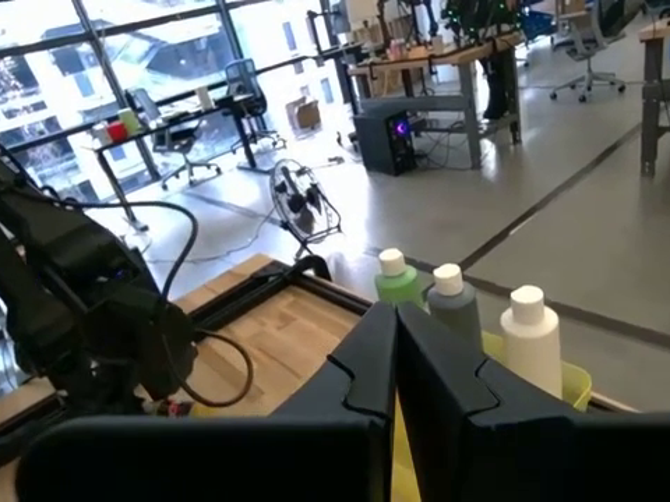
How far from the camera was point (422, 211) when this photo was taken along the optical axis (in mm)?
2975

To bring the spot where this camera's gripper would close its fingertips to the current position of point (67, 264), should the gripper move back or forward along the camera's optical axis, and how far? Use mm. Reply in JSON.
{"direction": "forward", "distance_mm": 341}

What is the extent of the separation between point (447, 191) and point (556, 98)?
2.149m

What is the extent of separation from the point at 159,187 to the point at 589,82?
4.360 meters

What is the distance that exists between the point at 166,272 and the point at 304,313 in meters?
2.501

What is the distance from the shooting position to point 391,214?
305.6 cm

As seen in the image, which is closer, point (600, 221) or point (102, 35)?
point (600, 221)

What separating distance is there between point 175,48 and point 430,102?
279.5 cm

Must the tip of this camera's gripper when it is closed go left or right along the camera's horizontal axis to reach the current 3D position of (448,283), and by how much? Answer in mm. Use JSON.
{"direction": "right", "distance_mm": 96}

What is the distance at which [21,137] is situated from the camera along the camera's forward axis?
159.32 inches

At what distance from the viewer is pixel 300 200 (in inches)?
107.22

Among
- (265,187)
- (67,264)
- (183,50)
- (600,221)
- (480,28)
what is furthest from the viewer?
(183,50)

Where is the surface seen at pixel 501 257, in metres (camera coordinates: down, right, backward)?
(0.031, 0.842, -2.249)

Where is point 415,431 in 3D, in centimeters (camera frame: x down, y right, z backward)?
(3.3, 1.5, -8.4)

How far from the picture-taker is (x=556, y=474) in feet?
0.118

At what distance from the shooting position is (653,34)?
211.1 centimetres

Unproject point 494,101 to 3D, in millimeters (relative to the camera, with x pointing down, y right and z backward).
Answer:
(-1205, 1286, -3566)

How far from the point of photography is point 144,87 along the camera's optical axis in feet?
14.814

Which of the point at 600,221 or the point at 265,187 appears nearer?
the point at 600,221

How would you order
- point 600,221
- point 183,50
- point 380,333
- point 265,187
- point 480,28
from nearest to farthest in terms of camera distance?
point 380,333
point 600,221
point 480,28
point 265,187
point 183,50

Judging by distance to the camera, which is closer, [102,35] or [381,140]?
[381,140]

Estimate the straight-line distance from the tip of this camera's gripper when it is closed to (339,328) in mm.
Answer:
592

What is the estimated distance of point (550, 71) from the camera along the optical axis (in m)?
4.989

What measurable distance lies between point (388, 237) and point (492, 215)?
629 millimetres

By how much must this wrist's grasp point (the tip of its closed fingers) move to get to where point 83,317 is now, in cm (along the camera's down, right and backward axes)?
(4.8, -26.4, -35.2)

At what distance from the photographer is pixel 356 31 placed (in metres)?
3.925

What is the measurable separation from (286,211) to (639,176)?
6.921 ft
